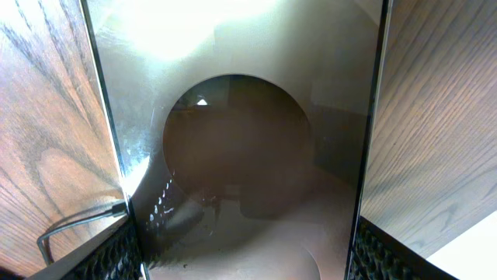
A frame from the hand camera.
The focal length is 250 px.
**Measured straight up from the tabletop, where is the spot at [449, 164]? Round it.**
0.00 m.

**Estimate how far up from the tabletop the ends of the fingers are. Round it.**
0.10 m.

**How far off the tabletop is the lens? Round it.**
0.14 m.

